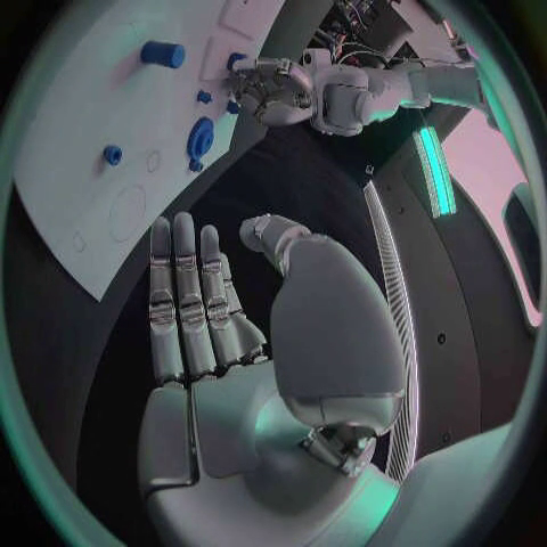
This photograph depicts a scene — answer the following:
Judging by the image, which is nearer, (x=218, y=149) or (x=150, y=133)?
(x=150, y=133)

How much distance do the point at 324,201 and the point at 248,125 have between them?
1.146 m

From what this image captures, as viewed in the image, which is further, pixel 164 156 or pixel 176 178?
pixel 176 178

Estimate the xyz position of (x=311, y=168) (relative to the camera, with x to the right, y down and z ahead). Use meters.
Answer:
(0.476, -0.955, 1.528)

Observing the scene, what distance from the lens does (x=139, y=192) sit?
0.138 m

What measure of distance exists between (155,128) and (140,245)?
5.83 inches

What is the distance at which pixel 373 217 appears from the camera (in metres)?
1.772

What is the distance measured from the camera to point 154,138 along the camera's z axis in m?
0.119

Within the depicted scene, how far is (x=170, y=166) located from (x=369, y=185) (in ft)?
9.470

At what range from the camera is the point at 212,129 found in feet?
0.665

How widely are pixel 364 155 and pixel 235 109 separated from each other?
9.165ft

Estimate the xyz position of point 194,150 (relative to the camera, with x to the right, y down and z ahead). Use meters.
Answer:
(-0.119, -0.156, 0.196)

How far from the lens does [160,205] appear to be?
0.647 ft

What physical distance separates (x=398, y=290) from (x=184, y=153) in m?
1.590

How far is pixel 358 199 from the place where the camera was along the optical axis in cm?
188.9

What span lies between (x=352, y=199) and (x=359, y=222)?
352 mm

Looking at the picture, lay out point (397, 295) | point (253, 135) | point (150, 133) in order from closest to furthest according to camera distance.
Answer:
point (150, 133) → point (253, 135) → point (397, 295)

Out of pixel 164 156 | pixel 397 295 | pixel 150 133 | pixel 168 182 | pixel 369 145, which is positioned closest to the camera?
pixel 150 133

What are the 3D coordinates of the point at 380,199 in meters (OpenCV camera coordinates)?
(1.587, -0.851, 1.761)

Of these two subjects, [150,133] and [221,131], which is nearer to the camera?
[150,133]

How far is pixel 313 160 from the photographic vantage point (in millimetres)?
1661

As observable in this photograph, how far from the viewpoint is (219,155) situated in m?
0.319

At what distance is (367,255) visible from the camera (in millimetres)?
1384
